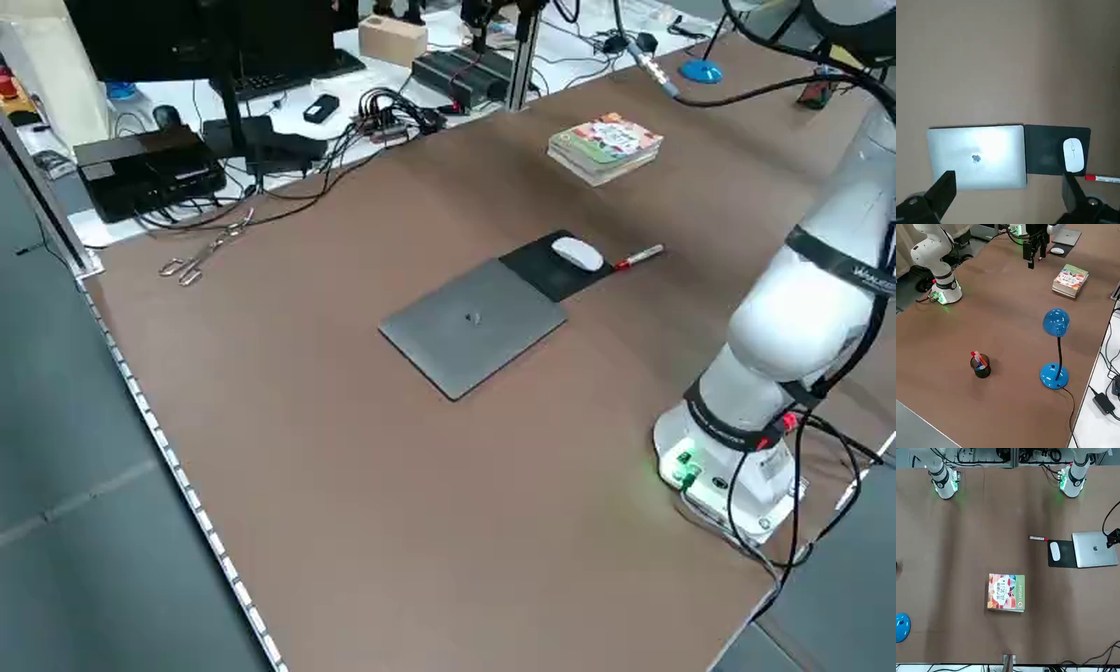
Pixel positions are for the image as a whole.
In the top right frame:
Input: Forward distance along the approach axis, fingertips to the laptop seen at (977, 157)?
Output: In the gripper's forward direction, the gap from the tips to the laptop seen at (977, 157) measures 15.7 in.
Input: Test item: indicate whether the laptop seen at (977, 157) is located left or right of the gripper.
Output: Relative to my fingers, the laptop seen at (977, 157) is on my left.
